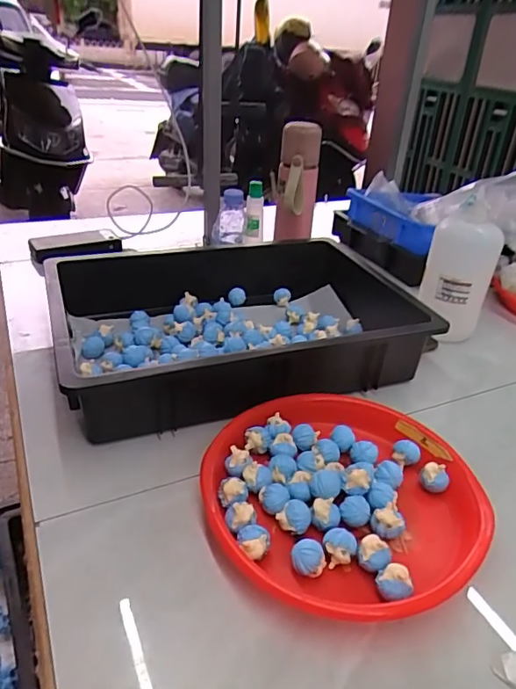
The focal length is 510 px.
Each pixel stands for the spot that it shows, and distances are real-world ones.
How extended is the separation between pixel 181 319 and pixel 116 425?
0.192m

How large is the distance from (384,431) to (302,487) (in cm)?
13.6

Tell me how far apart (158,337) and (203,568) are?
32.8 centimetres

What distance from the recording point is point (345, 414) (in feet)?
1.850

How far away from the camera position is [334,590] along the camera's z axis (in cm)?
41.0

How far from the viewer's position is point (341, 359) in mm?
572

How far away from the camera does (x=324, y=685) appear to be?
348 mm

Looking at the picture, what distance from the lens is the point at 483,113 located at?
7.215 feet

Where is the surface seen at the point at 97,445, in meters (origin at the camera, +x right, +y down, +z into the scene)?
(-0.167, 0.105, 0.532)

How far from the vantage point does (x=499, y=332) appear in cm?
79.2

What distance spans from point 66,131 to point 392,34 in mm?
1590

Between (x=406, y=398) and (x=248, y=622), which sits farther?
(x=406, y=398)

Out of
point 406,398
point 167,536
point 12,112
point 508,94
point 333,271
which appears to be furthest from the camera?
point 12,112

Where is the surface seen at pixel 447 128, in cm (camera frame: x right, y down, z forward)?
(90.9, -103.5, 244.5)

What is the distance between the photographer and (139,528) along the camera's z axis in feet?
1.486

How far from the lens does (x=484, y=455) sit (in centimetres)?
56.0

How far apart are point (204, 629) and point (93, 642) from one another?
7.9 cm

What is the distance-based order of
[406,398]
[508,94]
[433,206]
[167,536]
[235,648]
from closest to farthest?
[235,648] → [167,536] → [406,398] → [433,206] → [508,94]

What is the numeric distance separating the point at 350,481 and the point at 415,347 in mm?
230

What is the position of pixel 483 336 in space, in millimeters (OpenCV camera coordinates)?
(345, -13, 778)

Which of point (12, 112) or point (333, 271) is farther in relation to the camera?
point (12, 112)

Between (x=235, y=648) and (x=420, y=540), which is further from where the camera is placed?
(x=420, y=540)

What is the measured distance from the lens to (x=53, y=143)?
234.7 cm
